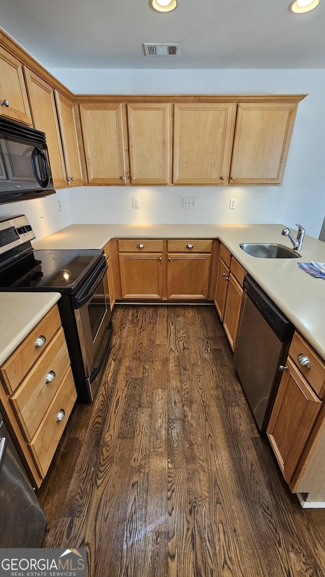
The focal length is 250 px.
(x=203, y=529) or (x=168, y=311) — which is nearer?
(x=203, y=529)

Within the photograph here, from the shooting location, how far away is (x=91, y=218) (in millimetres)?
3000

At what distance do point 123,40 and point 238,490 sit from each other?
10.0 ft

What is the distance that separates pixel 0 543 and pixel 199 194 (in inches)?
116

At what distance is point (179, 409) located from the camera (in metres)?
1.73

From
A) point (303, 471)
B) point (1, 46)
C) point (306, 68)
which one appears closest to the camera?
point (303, 471)

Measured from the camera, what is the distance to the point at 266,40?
1.92 metres

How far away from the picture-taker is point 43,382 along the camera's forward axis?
1.20 m

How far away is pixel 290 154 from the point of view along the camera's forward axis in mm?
2697

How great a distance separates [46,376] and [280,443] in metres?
1.20

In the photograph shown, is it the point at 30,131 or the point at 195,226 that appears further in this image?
the point at 195,226

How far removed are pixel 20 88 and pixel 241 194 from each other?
2.20 meters

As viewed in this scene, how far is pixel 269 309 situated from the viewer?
1.30 m

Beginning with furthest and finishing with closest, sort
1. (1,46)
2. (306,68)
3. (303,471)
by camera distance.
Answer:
(306,68), (1,46), (303,471)

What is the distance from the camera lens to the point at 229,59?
7.37 ft

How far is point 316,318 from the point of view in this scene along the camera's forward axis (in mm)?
1090

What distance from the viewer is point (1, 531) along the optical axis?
76cm

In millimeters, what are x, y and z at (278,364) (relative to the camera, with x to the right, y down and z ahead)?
(572, 375, 1250)

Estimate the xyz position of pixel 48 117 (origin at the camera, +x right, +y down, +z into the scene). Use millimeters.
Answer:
(-864, -1292, 1912)

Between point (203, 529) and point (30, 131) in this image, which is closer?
point (203, 529)

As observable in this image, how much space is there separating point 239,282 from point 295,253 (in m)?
0.50

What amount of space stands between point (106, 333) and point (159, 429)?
0.89 meters

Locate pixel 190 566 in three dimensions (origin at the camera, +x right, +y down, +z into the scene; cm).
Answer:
(12, 115, 104)
